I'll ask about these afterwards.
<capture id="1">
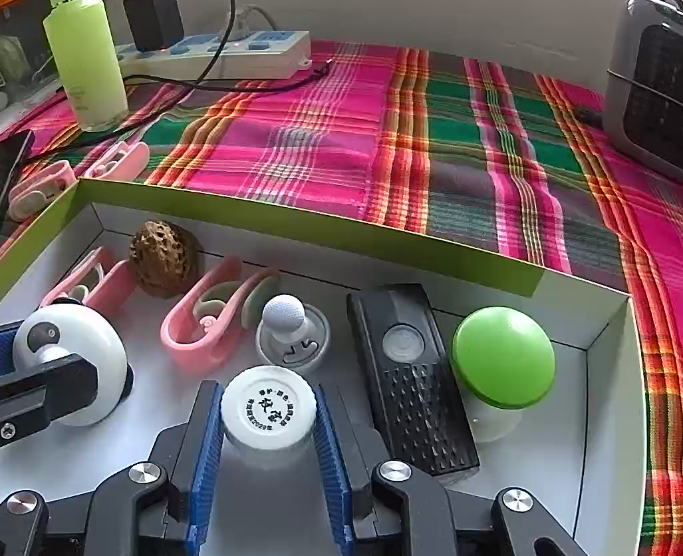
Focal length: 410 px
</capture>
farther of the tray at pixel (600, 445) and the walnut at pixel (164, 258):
The walnut
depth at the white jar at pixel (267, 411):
0.11m
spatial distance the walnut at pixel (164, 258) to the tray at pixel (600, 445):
0.17m
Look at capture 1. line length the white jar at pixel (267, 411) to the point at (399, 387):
0.04m
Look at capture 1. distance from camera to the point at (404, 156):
0.23m
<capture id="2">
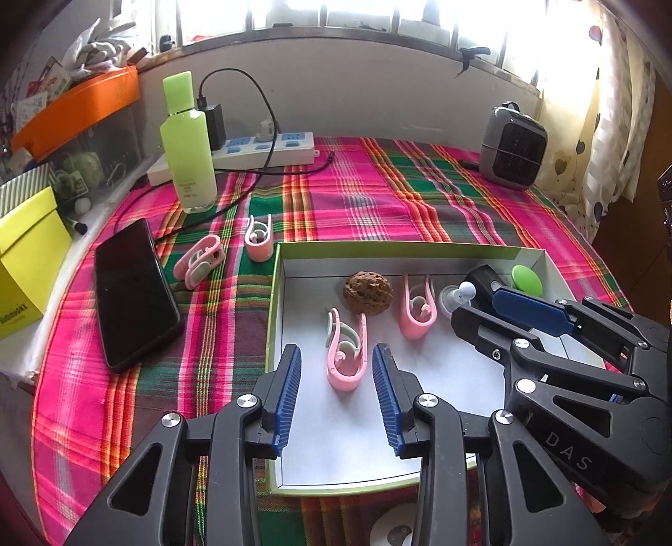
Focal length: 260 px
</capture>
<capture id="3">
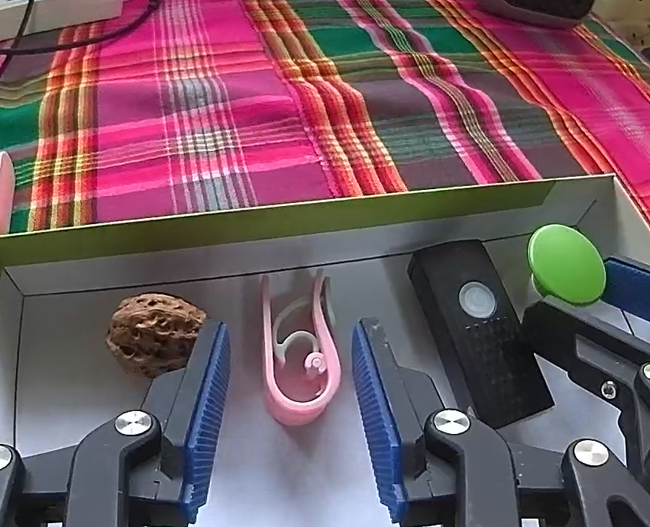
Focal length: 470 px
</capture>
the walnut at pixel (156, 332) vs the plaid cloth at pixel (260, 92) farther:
The plaid cloth
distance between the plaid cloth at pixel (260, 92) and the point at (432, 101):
0.09m
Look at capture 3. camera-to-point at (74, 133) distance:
0.19m
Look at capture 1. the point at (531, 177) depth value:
0.22m
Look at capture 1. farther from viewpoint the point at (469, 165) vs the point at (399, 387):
The point at (469, 165)
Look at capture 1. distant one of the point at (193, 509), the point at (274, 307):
The point at (274, 307)
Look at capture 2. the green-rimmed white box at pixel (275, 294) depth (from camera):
0.15m
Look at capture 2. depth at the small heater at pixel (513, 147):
0.29m
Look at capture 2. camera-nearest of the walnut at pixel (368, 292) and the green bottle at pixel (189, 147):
The walnut
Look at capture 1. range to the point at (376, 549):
0.07m
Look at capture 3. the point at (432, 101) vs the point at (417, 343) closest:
The point at (417, 343)
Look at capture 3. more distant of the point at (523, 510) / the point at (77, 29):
The point at (77, 29)
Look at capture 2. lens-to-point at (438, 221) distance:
0.25m
